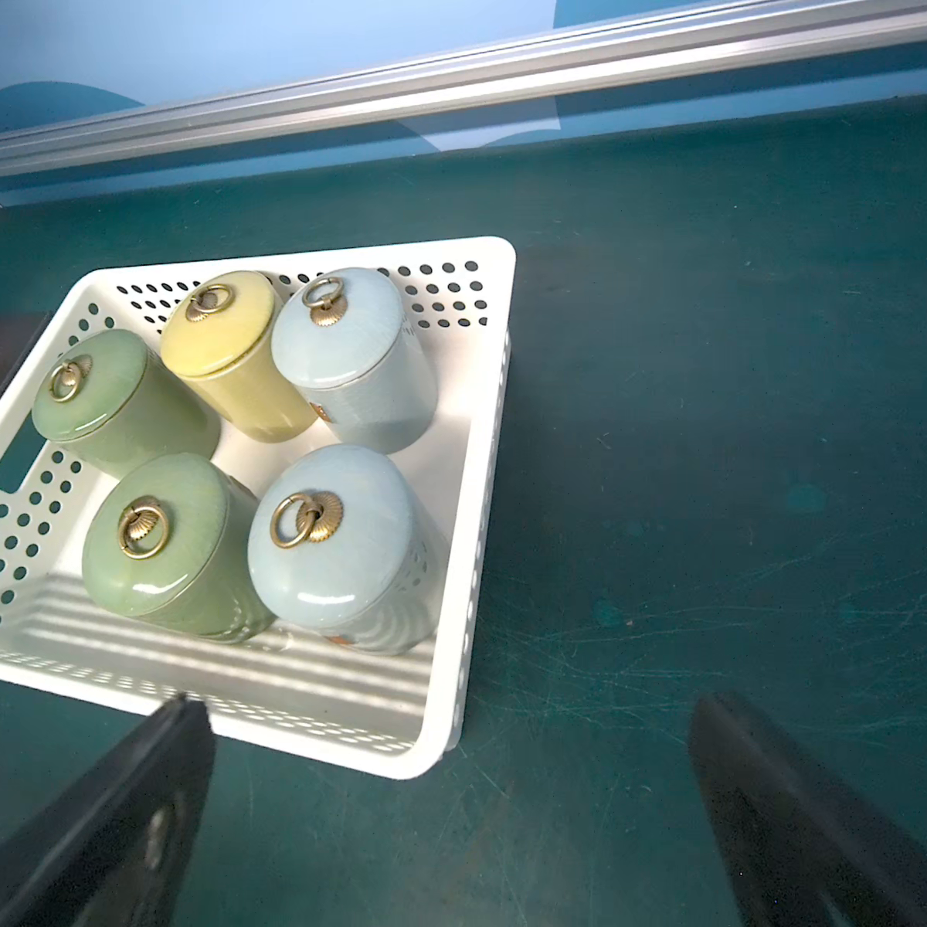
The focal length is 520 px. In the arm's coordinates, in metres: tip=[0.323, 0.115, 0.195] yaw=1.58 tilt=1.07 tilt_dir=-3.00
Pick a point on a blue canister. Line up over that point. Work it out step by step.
Blue canister: pixel (344, 342)
Spot straight below the gripper: (538, 784)
Error right in the image ≈ -0.077 m
Error up in the image ≈ 0.191 m
Image right, in the arm's axes = (cos(yaw), sin(yaw)) = (cos(1.58), sin(1.58)) = (-0.009, 1.000)
Image up, in the arm's axes = (-sin(yaw), cos(yaw)) = (-1.000, -0.009)
Move = error right × image right + error up × image up = -0.077 × (-0.009, 1.000) + 0.191 × (-1.000, -0.009) = (-0.190, -0.079) m
New position = tip + move = (0.323, 0.115) + (-0.190, -0.079) = (0.133, 0.036) m
Distance to move = √((-0.190)² + (-0.079)²) = 0.206 m
Lined up to begin with (within 0.02 m)? 0.206 ≥ 0.02, so no
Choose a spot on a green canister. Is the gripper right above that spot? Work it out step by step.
Green canister: pixel (164, 565)
Spot straight below the gripper: (538, 784)
Error right in the image ≈ -0.163 m
Error up in the image ≈ 0.083 m
Image right, in the arm's axes = (cos(yaw), sin(yaw)) = (cos(1.58), sin(1.58)) = (-0.009, 1.000)
Image up, in the arm's axes = (-sin(yaw), cos(yaw)) = (-1.000, -0.009)
Move = error right × image right + error up × image up = -0.163 × (-0.009, 1.000) + 0.083 × (-1.000, -0.009) = (-0.082, -0.164) m
New position = tip + move = (0.323, 0.115) + (-0.082, -0.164) = (0.241, -0.049) m
Distance to move = √((-0.082)² + (-0.164)²) = 0.183 m
Lined up (within 0.02 m)? 0.183 ≥ 0.02, so no
